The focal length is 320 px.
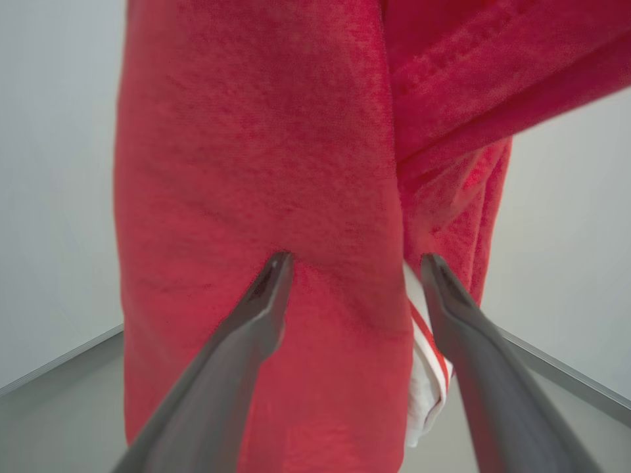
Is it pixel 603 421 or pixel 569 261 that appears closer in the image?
pixel 569 261

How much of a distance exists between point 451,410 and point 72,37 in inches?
32.18

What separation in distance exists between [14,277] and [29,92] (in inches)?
11.01

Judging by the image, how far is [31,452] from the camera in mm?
531

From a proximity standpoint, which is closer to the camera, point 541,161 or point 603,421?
point 541,161

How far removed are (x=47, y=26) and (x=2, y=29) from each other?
48mm

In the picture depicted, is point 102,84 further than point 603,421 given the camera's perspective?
No

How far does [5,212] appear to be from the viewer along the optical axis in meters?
0.469

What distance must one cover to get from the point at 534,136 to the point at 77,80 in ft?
2.201

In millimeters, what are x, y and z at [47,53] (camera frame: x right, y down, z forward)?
(-325, -223, 403)

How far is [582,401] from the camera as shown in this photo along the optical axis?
0.606 m

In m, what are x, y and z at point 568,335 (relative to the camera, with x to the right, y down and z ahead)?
(0.467, 0.183, 0.551)

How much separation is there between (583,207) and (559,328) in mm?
239

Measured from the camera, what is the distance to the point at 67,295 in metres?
0.578

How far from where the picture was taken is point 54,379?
638 millimetres

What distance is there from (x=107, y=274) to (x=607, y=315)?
2.875 feet

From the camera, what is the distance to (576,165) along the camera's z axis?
0.455 metres

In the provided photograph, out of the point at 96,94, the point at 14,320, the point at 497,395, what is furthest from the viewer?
the point at 14,320

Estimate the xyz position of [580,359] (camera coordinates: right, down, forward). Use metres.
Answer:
(0.493, 0.229, 0.552)

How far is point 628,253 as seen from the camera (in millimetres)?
445

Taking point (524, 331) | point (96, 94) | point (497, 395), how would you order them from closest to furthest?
point (497, 395), point (96, 94), point (524, 331)

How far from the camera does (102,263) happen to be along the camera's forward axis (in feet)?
1.962

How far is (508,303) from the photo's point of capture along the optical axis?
0.614 m
